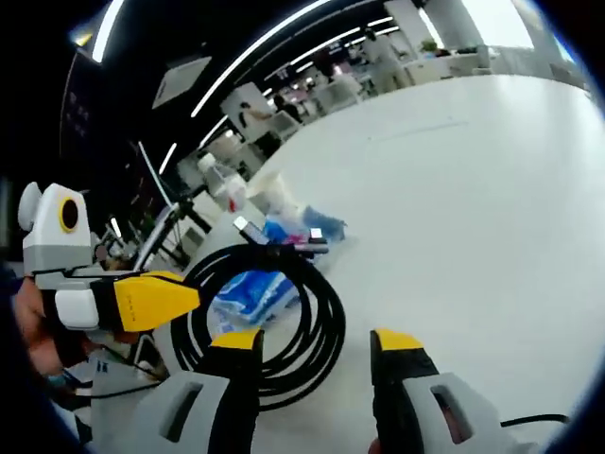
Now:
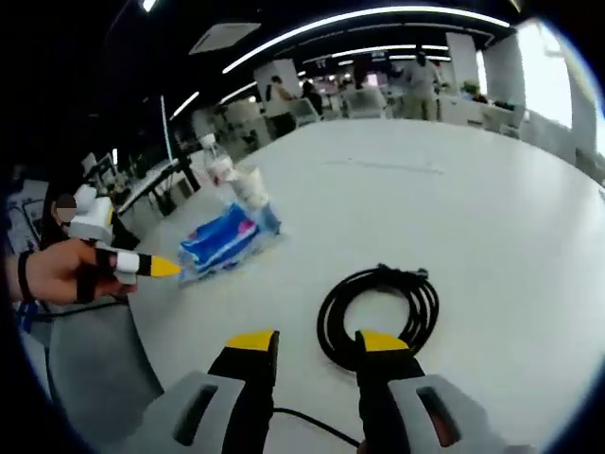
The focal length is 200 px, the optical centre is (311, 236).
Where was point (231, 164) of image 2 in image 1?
[243, 182]
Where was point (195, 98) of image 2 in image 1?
[174, 150]
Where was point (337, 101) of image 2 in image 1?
[311, 105]
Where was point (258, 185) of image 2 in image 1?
[286, 193]
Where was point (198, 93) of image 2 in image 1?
[175, 144]
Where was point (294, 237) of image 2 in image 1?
[360, 238]
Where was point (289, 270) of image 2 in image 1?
[383, 276]
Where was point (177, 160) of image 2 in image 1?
[177, 204]
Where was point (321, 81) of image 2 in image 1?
[288, 93]
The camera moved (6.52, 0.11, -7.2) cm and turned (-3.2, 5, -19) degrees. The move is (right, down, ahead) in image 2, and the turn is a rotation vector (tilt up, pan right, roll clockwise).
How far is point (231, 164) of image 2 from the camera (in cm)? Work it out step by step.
Same point in image 1: (243, 182)
Lens distortion: too large to triangulate
Depth ≈ 38.9 cm
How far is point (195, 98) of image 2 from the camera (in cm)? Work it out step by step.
Same point in image 1: (174, 150)
Lens distortion: too large to triangulate
Depth ≈ 339.8 cm
